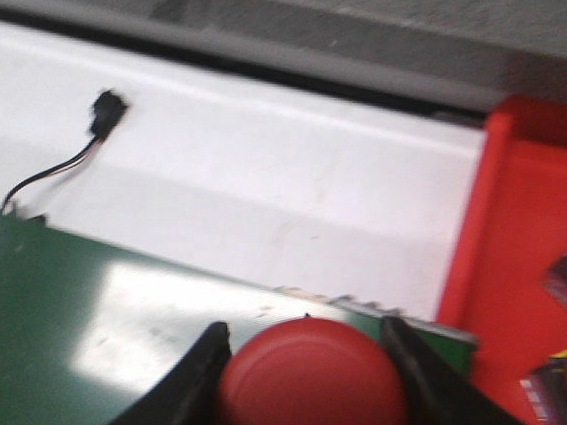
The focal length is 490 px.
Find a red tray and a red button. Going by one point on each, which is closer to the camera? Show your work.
Red tray: pixel (551, 177), depth ~ 35.3 cm
Red button: pixel (311, 399), depth ~ 8.8 cm
Depths: 8.8 < 35.3
Answer: red button
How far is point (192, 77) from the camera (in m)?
0.419
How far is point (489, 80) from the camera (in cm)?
31.8
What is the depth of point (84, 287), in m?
0.278
